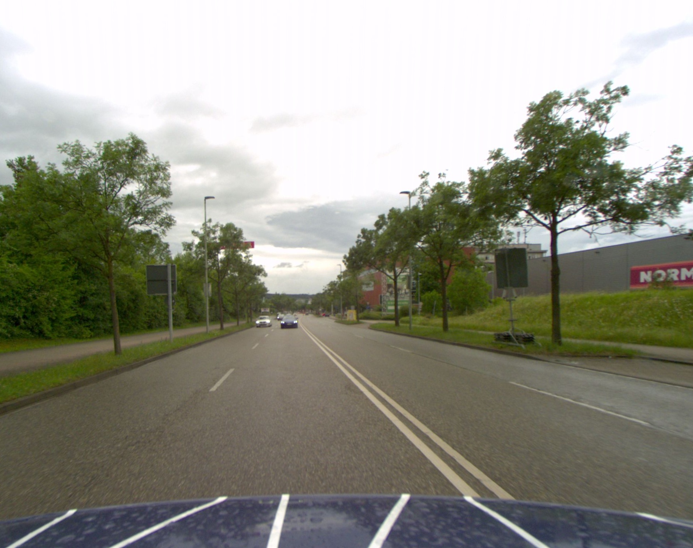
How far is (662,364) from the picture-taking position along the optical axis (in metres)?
11.6

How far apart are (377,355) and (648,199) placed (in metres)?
9.17

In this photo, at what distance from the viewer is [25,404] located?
18.4 ft

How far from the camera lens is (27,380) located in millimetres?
7070

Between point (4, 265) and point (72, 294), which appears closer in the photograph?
point (4, 265)

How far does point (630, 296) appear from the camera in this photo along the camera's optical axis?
76.5ft

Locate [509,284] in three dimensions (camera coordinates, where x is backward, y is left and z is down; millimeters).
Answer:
(-15583, -6269, 524)

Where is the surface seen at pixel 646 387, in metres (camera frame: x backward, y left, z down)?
(-9.13, -6.64, 2.66)

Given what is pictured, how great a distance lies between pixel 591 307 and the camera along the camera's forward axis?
79.3 ft

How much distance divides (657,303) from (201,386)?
22.3 meters

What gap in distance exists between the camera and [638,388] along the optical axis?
8968mm

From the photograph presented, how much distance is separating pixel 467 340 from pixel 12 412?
58.7 feet

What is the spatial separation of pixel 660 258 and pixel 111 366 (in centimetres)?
7346

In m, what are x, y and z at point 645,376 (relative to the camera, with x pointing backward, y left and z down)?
(-10.37, -7.51, 2.73)

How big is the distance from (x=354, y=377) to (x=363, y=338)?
15204mm

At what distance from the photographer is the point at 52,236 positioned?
10760 millimetres

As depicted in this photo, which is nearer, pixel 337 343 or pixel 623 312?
pixel 337 343

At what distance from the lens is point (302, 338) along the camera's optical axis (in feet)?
74.7

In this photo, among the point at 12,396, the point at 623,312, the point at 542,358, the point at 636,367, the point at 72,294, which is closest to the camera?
the point at 12,396

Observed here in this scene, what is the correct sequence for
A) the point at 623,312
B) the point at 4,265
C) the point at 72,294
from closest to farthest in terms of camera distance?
the point at 4,265, the point at 72,294, the point at 623,312

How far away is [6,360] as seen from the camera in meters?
10.6

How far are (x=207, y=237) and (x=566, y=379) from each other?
23.0m

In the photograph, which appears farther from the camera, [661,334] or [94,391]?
[661,334]
